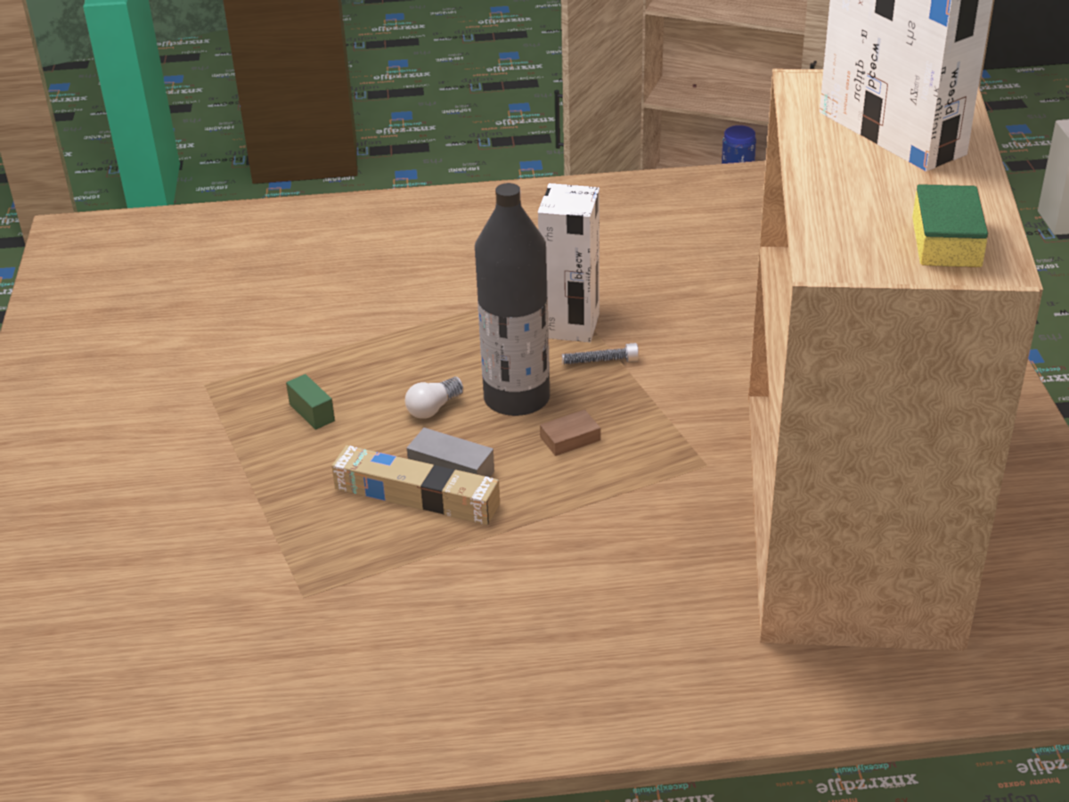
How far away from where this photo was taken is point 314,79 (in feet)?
12.149

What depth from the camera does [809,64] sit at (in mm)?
3406

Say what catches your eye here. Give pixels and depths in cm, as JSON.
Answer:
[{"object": "box", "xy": [571, 259], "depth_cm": 204.1}, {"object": "bulb", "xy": [431, 396], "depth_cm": 197.2}]

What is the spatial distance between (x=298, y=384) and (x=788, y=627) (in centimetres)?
72.0

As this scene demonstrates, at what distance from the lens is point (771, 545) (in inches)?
62.55

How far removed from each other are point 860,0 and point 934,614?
637 millimetres

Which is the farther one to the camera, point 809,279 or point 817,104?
point 817,104

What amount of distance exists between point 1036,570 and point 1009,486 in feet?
0.470

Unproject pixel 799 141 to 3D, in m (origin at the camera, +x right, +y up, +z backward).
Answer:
(0.274, 0.269, -1.599)

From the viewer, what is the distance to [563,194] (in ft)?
6.686

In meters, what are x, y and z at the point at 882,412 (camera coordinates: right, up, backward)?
(0.331, -0.011, -1.471)

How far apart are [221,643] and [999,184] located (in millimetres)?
951

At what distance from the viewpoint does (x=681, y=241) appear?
2.315m

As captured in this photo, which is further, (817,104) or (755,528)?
(755,528)

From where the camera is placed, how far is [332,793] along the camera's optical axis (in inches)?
60.47

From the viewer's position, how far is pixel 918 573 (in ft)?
5.237

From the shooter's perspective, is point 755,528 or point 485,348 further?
point 485,348

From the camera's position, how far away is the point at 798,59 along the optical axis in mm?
3588
